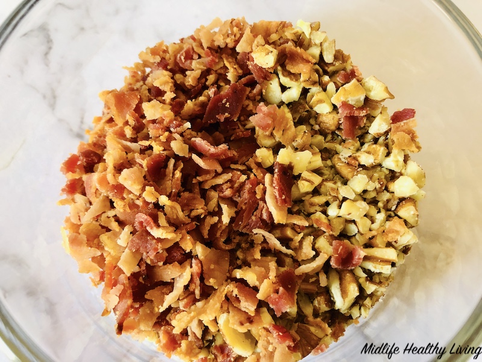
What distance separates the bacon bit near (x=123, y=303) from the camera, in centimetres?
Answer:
Depth: 16.0 centimetres.
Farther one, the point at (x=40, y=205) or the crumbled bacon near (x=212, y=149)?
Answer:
The point at (x=40, y=205) sits farther back.
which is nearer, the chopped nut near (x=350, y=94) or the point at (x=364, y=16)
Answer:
The chopped nut near (x=350, y=94), it seems.
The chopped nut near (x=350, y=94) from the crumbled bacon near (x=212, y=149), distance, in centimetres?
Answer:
4.3 centimetres or so.
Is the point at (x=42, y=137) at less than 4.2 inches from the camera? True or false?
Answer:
False
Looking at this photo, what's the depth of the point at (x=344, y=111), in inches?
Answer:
Somewhere near 6.7 inches.
